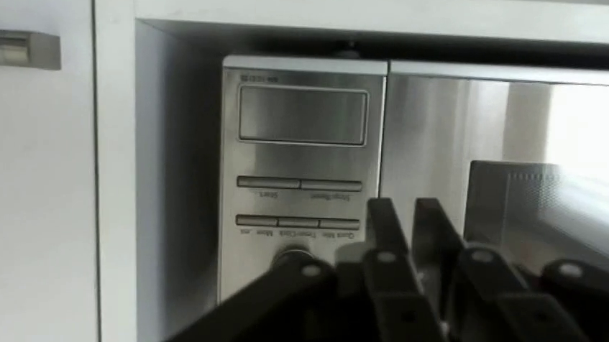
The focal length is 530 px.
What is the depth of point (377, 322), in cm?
9.6
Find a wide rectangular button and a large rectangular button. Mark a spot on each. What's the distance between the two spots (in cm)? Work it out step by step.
Wide rectangular button: pixel (242, 219), depth ≈ 28.2 cm
Large rectangular button: pixel (287, 220), depth ≈ 28.3 cm
Gap in the image plane ≈ 2.4 cm
Depth gap = 28.3 - 28.2 = 0.1 cm
Straight-line distance = sqrt(gap in the image plane^2 + depth gap^2) = sqrt(2.4^2 + 0.1^2) = 2.4 cm
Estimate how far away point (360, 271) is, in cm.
13.0
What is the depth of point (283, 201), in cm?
28.1
